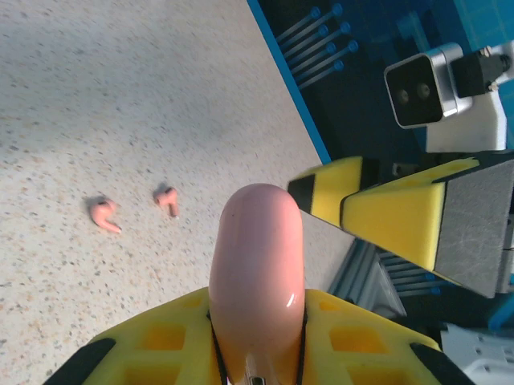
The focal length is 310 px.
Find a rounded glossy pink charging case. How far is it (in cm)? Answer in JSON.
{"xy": [257, 265], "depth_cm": 6.2}
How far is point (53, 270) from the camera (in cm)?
22.8
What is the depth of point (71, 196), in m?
0.25
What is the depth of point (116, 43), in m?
0.33
